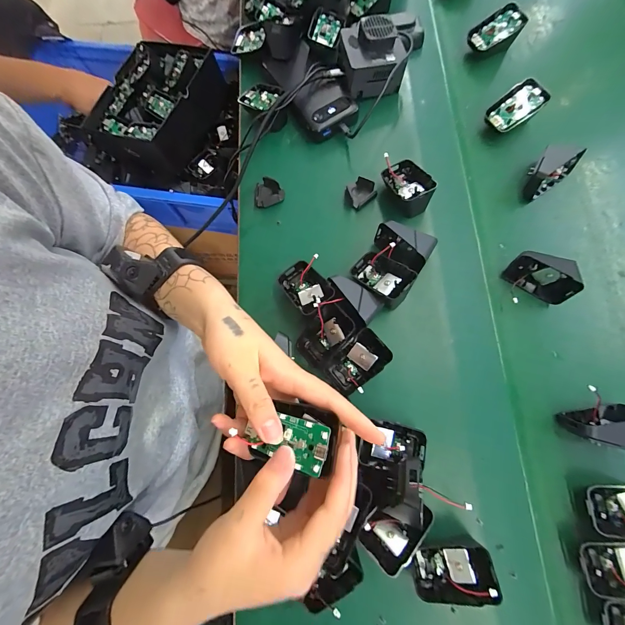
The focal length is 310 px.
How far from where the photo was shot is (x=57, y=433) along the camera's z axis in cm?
19.8

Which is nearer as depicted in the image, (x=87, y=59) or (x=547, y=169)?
(x=547, y=169)

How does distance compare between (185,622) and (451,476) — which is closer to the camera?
(185,622)

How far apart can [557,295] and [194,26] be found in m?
1.08

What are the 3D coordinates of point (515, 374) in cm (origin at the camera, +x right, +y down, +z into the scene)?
(22.3, 6.8, 34.1)

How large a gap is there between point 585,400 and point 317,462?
0.32 metres

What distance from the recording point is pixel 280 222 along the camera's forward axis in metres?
0.41

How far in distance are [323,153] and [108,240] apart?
0.29 m

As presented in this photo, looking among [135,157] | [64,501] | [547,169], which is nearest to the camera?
[64,501]

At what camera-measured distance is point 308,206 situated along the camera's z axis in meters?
0.41

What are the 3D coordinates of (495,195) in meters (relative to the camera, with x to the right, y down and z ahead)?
(0.239, -0.153, 0.405)

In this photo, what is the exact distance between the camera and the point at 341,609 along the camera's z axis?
29.9cm

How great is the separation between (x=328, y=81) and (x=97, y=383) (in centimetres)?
45.3

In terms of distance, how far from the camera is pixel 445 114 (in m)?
0.44

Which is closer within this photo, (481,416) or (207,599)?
(207,599)

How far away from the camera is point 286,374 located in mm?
234

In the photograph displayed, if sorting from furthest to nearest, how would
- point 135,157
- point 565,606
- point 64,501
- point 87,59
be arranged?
point 87,59 > point 135,157 > point 565,606 > point 64,501

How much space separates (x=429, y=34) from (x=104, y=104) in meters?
0.62

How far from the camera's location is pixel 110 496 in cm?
23.5

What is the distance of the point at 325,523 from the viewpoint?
0.20 meters

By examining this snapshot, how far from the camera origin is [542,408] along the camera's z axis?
33.5cm

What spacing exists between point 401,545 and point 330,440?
16.3 cm

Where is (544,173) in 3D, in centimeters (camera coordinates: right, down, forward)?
(27.4, -16.4, 36.7)
